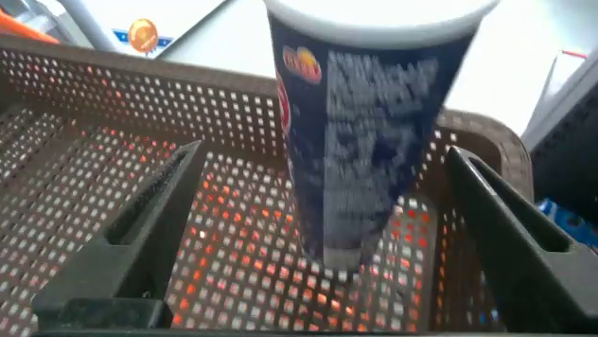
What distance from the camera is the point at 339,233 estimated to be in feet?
0.586

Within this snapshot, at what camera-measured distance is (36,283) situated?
0.834 feet

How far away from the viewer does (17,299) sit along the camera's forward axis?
24.7cm

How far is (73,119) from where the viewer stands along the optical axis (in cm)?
34.2

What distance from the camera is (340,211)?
159 millimetres

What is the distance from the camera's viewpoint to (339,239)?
0.186 meters

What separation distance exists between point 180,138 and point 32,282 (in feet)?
0.565

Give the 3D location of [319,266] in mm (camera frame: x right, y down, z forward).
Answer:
(17, 80, 250)

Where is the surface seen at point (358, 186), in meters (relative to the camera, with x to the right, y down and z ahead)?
(0.027, 0.008, 0.141)

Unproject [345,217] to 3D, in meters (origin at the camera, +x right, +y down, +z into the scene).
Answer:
(0.025, 0.026, 0.163)

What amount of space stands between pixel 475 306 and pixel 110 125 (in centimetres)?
36.7

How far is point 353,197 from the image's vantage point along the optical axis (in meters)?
0.148

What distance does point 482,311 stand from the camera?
0.550 feet

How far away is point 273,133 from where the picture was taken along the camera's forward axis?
0.275m
